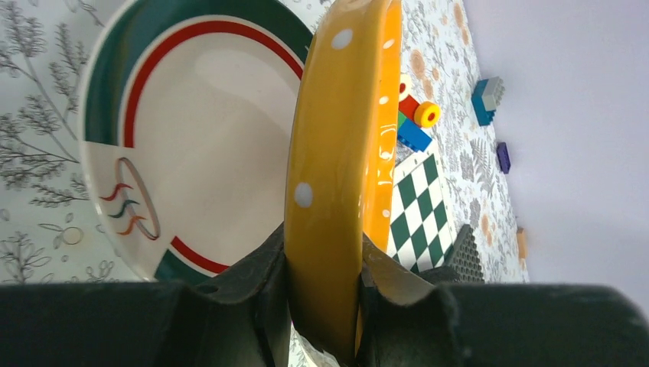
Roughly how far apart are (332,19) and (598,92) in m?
0.675

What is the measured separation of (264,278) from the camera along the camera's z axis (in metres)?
0.081

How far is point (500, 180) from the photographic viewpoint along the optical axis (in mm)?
728

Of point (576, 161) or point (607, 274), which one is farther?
point (607, 274)

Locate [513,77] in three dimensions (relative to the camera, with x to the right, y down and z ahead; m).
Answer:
(0.359, -0.210, 0.624)

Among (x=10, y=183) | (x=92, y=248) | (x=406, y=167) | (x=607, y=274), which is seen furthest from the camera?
(x=607, y=274)

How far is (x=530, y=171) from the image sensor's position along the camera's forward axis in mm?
725

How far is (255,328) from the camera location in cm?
6.1

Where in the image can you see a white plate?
(191, 146)

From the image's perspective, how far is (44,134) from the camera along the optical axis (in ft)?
0.531

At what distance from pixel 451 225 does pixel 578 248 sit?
1.623ft

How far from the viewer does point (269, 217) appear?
238 mm

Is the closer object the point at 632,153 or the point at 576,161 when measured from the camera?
the point at 632,153

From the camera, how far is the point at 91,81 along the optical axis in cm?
12.9

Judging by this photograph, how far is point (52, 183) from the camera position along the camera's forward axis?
16.3 cm

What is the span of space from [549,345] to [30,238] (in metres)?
0.207

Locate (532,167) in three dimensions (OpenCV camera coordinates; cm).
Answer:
(45.3, -4.4, 71.7)

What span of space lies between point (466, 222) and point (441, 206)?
4.19 inches
